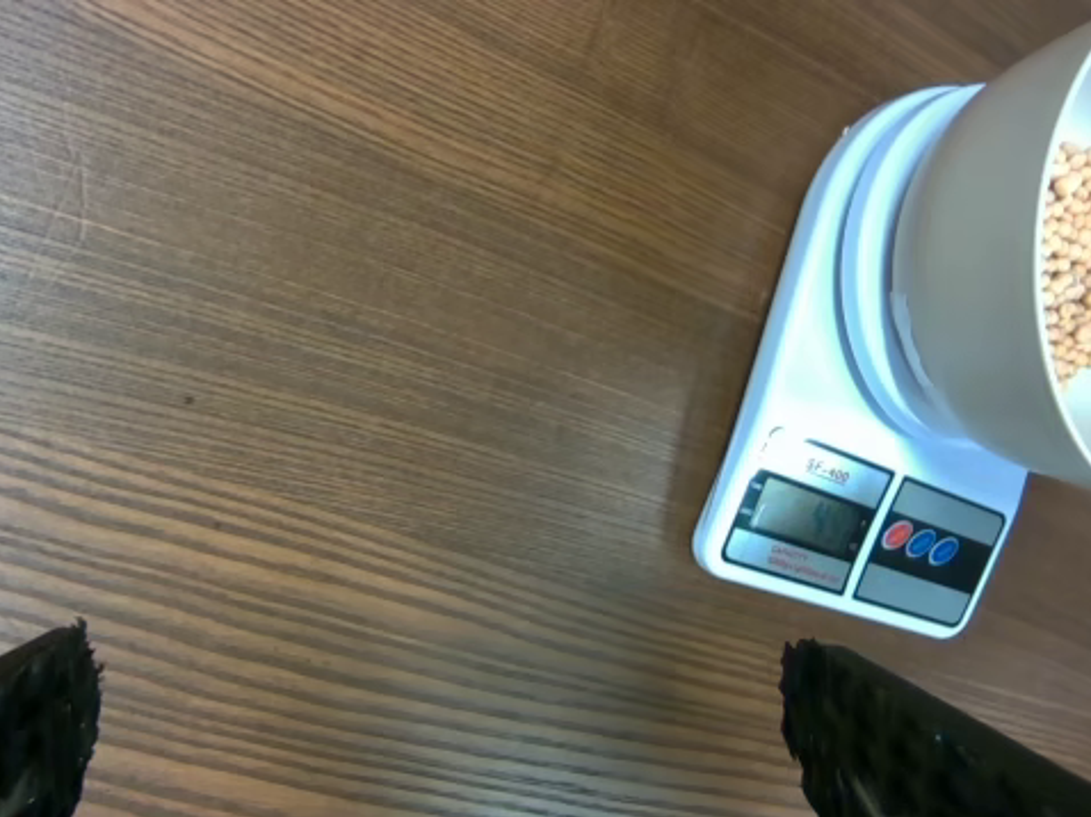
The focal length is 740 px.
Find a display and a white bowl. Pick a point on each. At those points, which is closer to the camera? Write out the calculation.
Display: pixel (799, 514), depth ≈ 28.8 cm
White bowl: pixel (975, 306), depth ≈ 22.3 cm
Comparison: 22.3 < 28.8
Closer: white bowl
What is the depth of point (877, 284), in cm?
26.6
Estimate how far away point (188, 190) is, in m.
0.225
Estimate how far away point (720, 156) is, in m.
0.287
